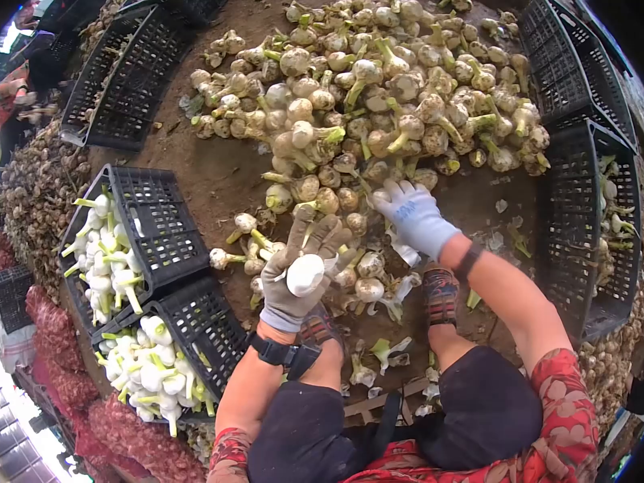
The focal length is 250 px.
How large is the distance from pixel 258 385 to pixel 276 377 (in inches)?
1.33

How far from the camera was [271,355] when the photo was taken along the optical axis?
32.4 cm

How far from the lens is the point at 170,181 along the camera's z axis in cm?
55.8

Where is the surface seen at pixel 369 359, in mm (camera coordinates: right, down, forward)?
(122, 294, 566)

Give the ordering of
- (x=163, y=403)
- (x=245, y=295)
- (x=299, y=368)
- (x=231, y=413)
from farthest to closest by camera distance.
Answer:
1. (x=245, y=295)
2. (x=163, y=403)
3. (x=299, y=368)
4. (x=231, y=413)

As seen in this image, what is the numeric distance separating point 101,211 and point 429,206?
2.115 feet

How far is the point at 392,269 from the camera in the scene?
0.521 meters

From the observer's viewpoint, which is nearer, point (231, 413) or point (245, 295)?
point (231, 413)

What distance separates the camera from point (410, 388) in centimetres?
55.0

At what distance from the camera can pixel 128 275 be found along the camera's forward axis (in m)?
0.378

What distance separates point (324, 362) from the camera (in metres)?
0.425

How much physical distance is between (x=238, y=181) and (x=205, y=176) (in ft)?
0.348

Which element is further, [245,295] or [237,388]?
[245,295]

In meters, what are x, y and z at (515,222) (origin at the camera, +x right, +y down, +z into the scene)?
(0.465, -0.055, 0.462)

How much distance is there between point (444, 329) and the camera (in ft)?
1.439

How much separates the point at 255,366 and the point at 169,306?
23.3 centimetres

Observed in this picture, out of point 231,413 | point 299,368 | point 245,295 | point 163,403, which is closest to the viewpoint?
point 231,413

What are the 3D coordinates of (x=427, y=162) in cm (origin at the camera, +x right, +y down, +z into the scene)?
(22.3, -16.8, 47.2)

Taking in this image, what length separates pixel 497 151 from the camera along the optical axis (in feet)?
1.326

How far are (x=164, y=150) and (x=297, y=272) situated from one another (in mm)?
575

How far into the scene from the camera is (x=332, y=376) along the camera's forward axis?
39.8cm

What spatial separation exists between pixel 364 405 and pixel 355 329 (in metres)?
0.236

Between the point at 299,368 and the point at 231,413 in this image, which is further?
the point at 299,368
